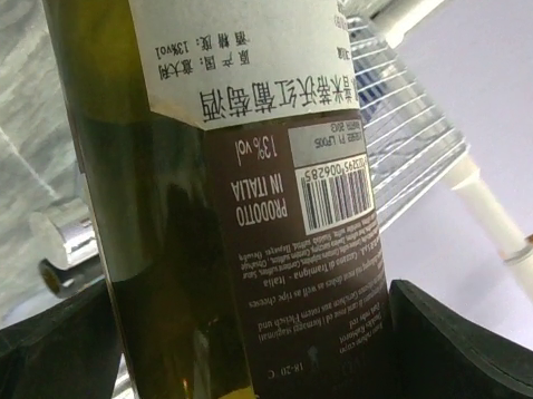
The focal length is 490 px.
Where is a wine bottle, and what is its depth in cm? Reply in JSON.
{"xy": [201, 46], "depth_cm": 9.7}
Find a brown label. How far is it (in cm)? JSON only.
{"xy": [290, 181], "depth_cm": 10.3}
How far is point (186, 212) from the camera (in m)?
0.101
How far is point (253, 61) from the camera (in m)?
0.099
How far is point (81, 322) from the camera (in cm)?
10.9
